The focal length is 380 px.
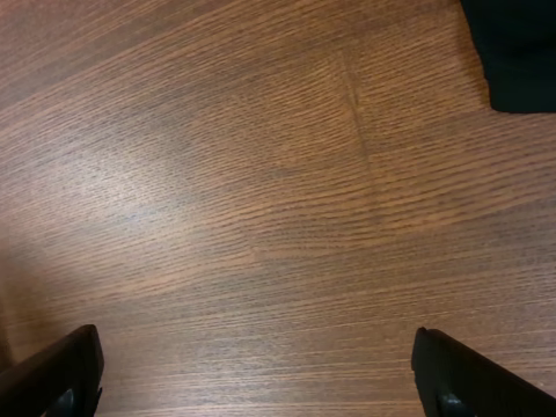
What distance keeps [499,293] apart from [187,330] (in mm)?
186

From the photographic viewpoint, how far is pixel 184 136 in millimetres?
224

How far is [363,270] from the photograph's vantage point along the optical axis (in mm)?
212

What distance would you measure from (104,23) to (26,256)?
0.176 metres

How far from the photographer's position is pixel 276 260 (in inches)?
8.77

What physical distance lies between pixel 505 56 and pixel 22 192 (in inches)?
12.07

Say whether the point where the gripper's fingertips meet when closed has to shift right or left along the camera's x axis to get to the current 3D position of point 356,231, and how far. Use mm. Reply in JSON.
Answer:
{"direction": "right", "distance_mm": 46}

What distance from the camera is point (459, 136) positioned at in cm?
18.8

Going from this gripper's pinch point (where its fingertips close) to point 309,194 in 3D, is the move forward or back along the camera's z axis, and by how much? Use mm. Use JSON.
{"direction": "forward", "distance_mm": 117}

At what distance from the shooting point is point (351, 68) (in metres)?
0.195

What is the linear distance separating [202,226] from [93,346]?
14.5cm

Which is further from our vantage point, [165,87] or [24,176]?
[24,176]

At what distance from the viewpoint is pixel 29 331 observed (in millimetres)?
283

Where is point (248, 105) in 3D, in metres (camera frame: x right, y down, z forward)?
(-0.017, -0.058, 0.212)

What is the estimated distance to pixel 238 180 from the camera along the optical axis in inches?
8.68

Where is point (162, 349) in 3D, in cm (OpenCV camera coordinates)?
(-7.9, 9.7, 25.4)

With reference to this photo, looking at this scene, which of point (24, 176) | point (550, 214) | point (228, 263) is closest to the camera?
point (550, 214)

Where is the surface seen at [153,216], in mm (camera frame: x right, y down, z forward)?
(-80, 5, 239)

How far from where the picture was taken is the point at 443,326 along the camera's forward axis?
20.6cm

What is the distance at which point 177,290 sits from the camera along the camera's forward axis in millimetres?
243

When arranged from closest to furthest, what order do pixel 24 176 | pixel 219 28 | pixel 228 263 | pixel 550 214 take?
pixel 550 214 < pixel 219 28 < pixel 228 263 < pixel 24 176

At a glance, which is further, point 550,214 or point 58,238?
point 58,238

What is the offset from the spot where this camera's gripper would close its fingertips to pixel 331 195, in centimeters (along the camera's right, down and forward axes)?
(3.3, -4.2, 11.4)

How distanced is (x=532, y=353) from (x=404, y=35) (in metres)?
0.175

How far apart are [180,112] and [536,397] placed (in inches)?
8.22

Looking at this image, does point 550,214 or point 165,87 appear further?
point 165,87

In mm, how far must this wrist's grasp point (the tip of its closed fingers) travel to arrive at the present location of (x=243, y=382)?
169
